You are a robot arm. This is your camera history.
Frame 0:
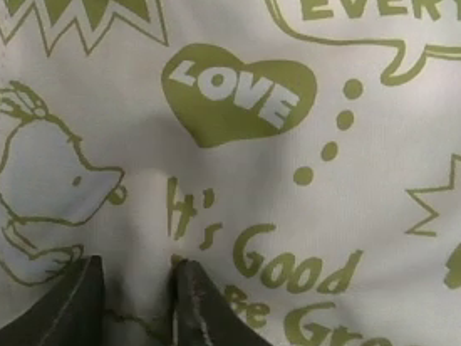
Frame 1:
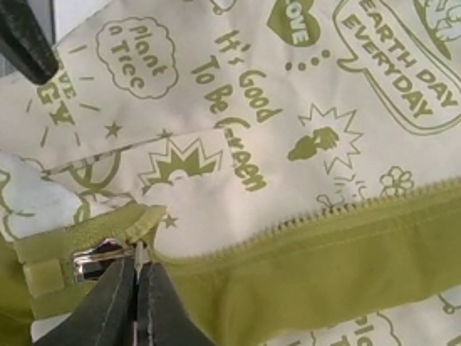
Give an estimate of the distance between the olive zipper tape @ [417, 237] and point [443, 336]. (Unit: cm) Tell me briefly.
My estimate is 4.4 centimeters.

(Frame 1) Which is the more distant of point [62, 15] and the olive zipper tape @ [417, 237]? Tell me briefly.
Point [62, 15] lies farther out.

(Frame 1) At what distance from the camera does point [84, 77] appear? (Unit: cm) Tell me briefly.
The camera is 32.4 centimeters from point [84, 77].

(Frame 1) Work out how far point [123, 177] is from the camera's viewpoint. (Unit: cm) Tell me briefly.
Around 31.4 centimeters.

